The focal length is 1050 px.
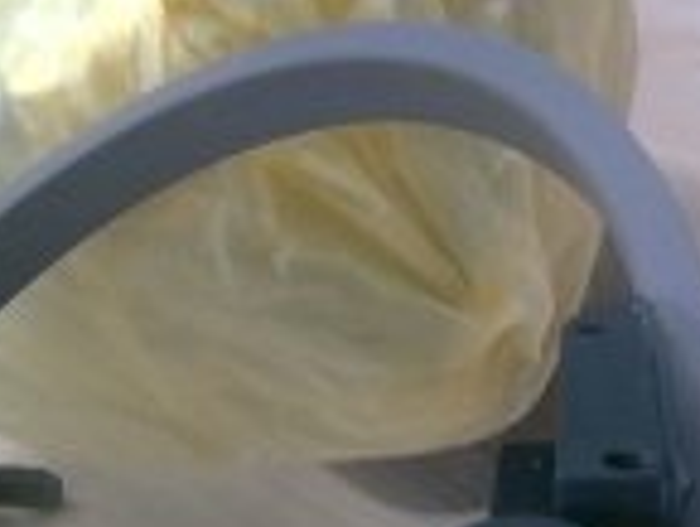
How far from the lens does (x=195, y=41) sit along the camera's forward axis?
223 millimetres

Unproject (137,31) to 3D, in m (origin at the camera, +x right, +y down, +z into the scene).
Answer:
(-0.040, -0.045, 0.224)

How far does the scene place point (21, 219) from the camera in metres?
0.22

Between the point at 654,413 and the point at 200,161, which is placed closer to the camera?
the point at 654,413

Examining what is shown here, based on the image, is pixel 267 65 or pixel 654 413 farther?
pixel 267 65

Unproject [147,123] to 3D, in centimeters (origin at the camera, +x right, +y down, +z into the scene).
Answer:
(-3.5, -2.5, 20.6)

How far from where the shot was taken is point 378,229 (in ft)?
0.80

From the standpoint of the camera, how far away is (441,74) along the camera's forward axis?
0.17 metres

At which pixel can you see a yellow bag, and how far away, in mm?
(287, 273), 244 mm

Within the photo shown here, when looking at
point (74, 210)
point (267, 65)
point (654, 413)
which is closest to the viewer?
point (654, 413)

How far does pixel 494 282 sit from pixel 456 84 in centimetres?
10.4

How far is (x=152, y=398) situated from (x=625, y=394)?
8.73 inches

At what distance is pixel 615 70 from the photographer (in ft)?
1.04

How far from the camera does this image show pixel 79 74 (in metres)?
0.23

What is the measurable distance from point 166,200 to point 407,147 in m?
0.05

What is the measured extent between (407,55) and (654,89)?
0.36 m

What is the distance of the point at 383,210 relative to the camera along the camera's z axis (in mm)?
243

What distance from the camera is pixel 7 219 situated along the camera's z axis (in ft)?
0.71
